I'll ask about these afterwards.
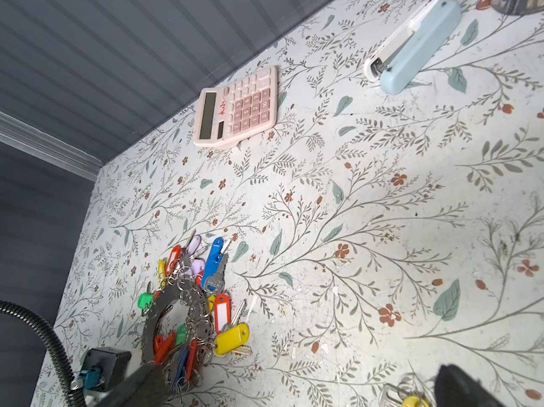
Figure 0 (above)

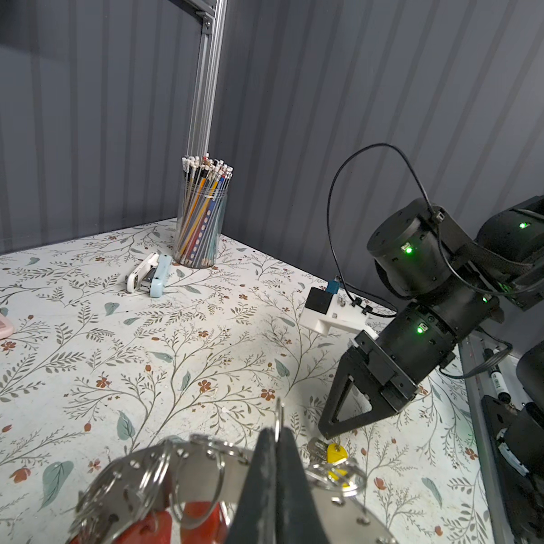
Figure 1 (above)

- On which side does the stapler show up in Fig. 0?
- right
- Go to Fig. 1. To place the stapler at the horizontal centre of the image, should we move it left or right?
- right
